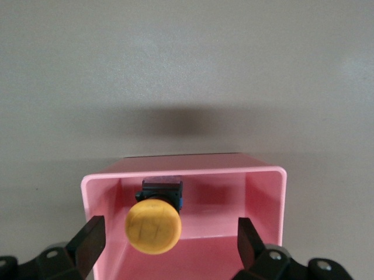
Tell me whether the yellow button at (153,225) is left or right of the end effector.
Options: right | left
left

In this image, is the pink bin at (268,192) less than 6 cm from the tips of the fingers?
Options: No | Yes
No

